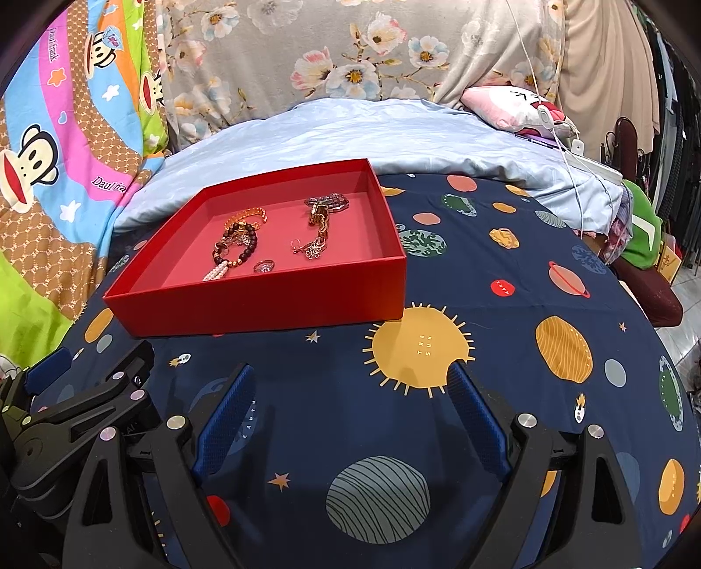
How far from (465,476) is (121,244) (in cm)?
61.3

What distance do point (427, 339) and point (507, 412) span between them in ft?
0.314

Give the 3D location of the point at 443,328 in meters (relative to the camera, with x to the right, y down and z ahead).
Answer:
(0.061, 0.023, 0.173)

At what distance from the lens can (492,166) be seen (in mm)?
369

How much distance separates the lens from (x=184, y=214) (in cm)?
28.6

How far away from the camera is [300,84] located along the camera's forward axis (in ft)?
2.794

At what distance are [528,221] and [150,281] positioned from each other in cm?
43.7

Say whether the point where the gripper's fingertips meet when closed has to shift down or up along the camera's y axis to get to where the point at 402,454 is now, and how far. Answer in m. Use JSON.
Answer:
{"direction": "down", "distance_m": 0.044}

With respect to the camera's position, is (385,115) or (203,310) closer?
(203,310)

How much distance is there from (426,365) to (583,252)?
25.0 cm

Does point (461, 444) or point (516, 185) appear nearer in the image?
point (461, 444)

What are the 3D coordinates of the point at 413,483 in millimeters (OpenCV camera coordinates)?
(30, 92, 106)

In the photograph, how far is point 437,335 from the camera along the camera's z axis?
0.558 ft

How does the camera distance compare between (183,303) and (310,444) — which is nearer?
(310,444)

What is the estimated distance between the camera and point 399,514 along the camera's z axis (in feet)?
0.312

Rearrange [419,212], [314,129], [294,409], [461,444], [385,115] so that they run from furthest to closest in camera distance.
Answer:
[385,115] > [314,129] > [419,212] > [294,409] > [461,444]

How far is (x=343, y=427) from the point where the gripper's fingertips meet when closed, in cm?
3.5

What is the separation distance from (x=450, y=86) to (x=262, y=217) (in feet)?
3.453

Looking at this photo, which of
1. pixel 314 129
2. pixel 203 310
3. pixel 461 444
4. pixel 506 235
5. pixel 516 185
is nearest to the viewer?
pixel 461 444

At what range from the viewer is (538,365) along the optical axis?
0.142 m

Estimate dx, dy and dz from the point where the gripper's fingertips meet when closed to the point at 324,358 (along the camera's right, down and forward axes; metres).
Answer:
(-0.018, 0.004, 0.037)

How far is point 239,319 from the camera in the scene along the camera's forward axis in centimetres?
17.4

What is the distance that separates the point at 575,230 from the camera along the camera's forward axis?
369 mm

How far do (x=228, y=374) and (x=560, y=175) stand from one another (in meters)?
0.600

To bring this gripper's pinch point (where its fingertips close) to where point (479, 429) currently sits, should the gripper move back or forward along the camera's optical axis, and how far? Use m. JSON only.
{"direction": "back", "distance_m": 0.052}

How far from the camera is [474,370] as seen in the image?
0.148m

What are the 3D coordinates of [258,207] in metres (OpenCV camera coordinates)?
(-0.124, -0.116, 0.333)
